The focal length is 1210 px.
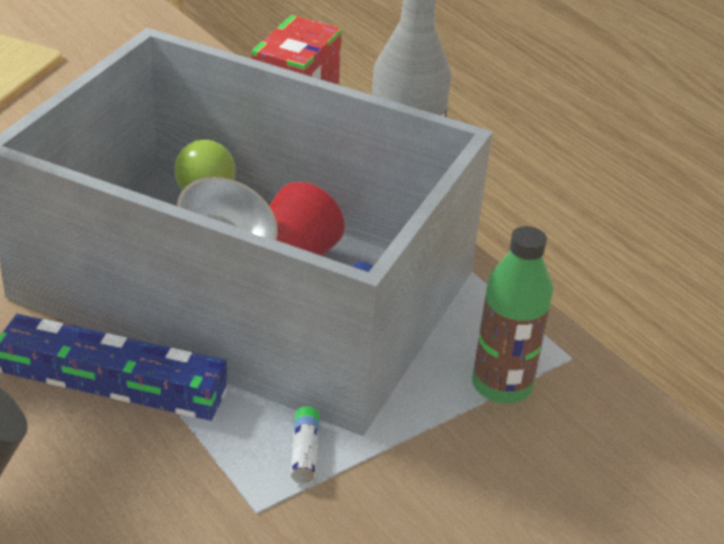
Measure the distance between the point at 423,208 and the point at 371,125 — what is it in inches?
6.90

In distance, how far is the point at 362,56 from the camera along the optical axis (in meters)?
2.927

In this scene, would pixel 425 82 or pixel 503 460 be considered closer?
pixel 503 460

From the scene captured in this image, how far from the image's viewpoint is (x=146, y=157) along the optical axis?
1.301 m

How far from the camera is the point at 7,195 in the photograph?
1.077m

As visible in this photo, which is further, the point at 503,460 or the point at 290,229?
the point at 290,229

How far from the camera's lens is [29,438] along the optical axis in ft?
3.378

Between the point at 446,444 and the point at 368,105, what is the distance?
335 mm

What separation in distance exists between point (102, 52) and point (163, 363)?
2.064 ft

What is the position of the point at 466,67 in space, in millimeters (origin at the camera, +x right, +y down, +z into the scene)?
(253, -494, 2918)

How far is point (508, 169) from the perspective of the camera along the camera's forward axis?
101.76 inches

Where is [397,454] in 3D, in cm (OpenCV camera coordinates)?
(3.0, 15.7, 103.9)

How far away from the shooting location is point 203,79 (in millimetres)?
1233

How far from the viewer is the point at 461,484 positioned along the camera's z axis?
1017mm

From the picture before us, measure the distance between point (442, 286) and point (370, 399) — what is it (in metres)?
0.160

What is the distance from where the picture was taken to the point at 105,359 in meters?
1.051

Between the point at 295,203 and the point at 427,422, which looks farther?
the point at 295,203

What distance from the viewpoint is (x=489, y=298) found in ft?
3.403

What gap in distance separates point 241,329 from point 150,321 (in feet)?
0.324

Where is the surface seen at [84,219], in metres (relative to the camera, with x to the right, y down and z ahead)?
(-0.239, -0.045, 1.050)

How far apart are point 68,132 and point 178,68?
147 millimetres
